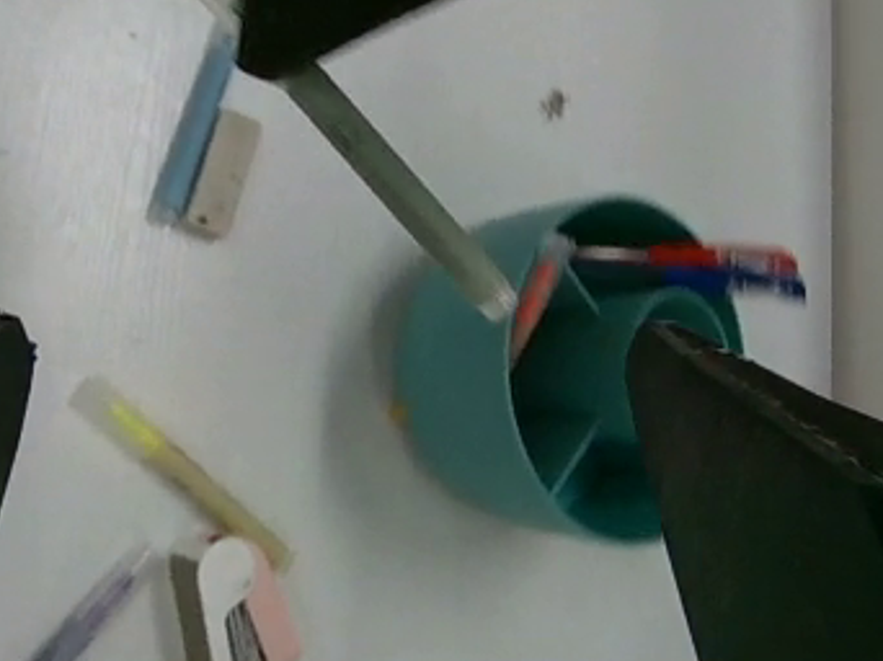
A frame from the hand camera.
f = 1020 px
Measured against the claw, the teal organizer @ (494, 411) lies right.
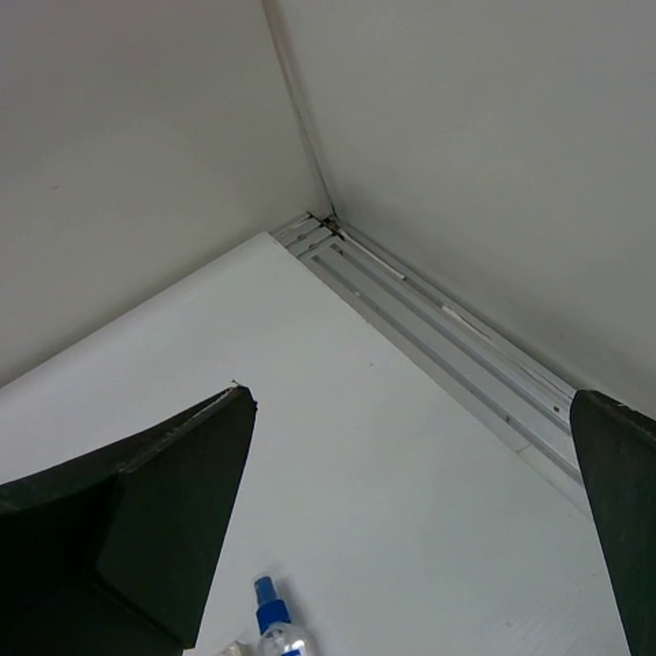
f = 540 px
Measured against the claw, the bottle lies left.
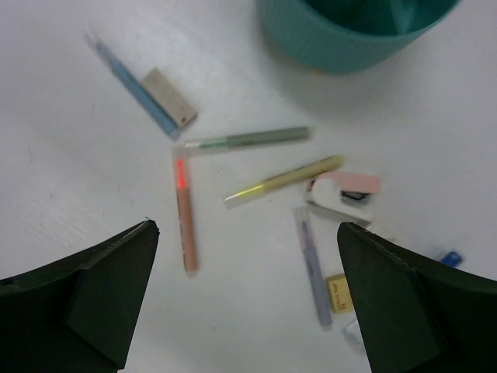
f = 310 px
Measured against the claw, the blue pen @ (119, 70) lies left.
